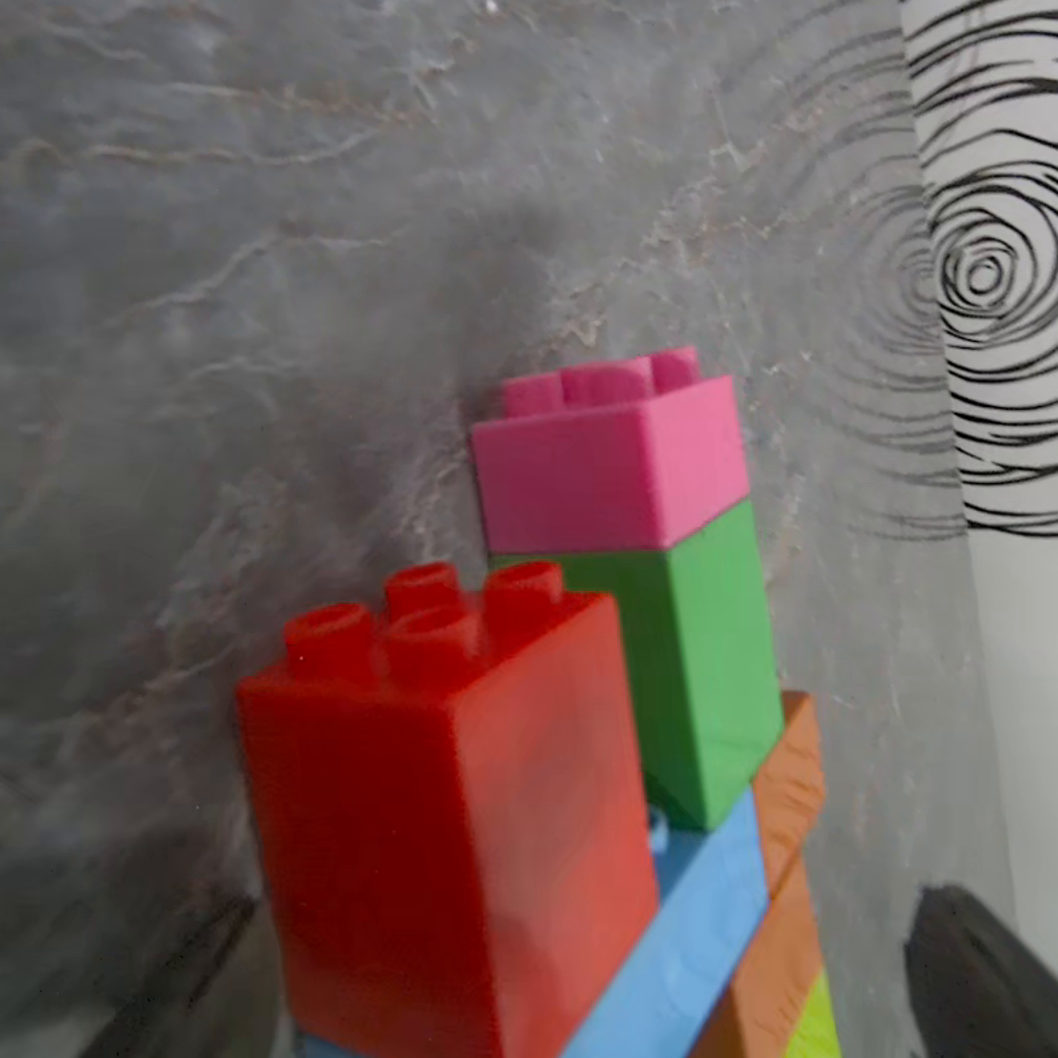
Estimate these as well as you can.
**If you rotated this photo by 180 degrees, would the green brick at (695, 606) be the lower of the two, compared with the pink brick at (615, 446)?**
no

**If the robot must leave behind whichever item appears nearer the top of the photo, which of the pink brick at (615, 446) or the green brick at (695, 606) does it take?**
the green brick

